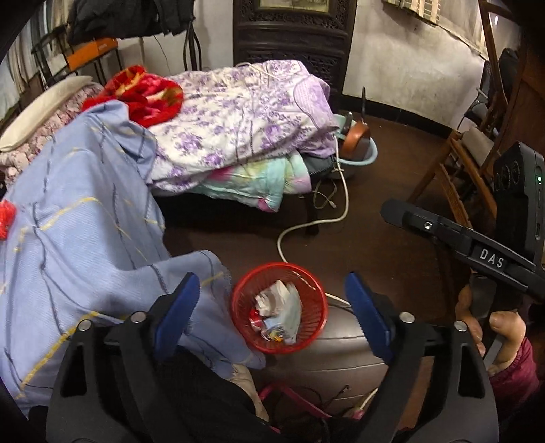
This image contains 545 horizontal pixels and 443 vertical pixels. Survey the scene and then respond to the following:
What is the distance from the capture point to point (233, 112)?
48.5cm

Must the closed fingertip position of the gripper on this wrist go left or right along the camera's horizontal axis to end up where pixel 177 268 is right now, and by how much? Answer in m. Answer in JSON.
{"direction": "left", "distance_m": 0.115}

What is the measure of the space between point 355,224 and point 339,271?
0.691 ft

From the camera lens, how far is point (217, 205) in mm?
785

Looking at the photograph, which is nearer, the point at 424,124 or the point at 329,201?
the point at 329,201

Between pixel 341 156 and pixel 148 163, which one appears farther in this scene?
pixel 341 156

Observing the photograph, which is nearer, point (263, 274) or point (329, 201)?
point (263, 274)

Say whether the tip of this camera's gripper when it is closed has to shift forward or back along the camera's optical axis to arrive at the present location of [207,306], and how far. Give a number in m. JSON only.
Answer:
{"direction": "forward", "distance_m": 0.109}

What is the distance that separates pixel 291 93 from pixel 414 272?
740 mm

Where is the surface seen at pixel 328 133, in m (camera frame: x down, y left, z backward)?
(-0.210, -0.138, -0.481)

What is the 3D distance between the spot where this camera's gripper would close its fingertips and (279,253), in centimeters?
56.3

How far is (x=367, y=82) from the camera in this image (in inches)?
43.94

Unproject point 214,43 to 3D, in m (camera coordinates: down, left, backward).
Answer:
(-1.120, 0.379, -0.954)

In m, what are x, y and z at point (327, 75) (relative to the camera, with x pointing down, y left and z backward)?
(-0.754, -0.288, -0.893)

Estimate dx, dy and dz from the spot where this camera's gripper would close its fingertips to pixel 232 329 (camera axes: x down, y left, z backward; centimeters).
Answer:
(15.3, 6.8, -18.6)

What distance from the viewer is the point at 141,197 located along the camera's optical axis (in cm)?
42.0

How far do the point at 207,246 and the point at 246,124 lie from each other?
1.421ft

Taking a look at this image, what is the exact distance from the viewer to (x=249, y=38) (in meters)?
0.767

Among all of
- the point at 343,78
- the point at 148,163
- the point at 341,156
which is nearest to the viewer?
the point at 148,163

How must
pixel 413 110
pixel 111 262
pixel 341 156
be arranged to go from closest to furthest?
pixel 111 262 → pixel 341 156 → pixel 413 110

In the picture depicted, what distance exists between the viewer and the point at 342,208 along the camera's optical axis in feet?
2.638

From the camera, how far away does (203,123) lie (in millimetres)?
508

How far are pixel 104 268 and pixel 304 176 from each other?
42.4 centimetres

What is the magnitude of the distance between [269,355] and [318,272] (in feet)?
1.012

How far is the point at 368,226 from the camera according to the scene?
0.764 meters

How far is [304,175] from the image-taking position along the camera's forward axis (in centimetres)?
46.9

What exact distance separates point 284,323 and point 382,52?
5.115ft
